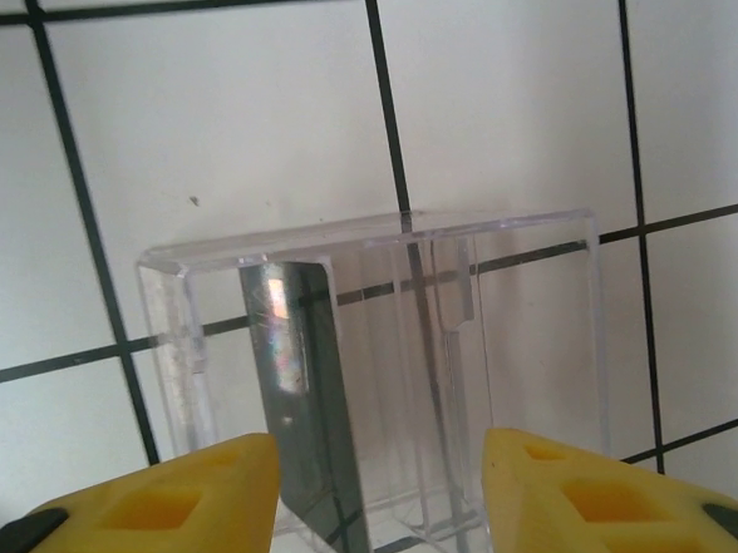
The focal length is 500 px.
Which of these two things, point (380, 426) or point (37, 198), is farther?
point (380, 426)

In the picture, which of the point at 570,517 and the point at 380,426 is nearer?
the point at 570,517

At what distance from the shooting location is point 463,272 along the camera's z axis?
0.604 feet

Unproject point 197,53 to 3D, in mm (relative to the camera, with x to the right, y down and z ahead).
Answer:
(-53, -69, 152)

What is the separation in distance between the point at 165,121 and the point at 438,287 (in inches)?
4.22

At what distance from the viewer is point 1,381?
149 mm

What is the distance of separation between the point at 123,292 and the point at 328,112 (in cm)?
8.8

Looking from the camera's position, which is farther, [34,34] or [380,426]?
[380,426]

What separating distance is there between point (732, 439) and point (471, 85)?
0.673ft

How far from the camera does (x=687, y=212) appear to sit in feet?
0.683

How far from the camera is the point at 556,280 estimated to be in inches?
7.69

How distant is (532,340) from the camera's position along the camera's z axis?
196mm

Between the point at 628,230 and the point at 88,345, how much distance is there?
204 millimetres

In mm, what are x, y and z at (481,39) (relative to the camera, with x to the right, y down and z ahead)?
(40, -84, 175)

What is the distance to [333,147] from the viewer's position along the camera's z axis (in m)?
0.166

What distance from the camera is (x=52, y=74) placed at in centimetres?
14.2

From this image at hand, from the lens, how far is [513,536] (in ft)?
0.242
